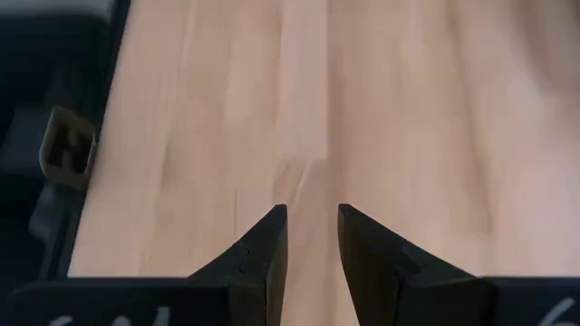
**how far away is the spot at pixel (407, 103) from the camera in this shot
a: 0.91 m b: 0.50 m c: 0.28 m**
c: 0.28 m

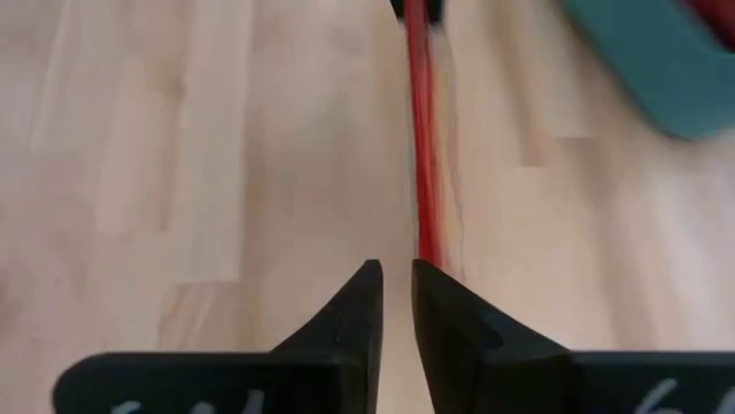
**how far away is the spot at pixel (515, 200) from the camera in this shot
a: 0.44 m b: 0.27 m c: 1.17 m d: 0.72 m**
b: 0.27 m

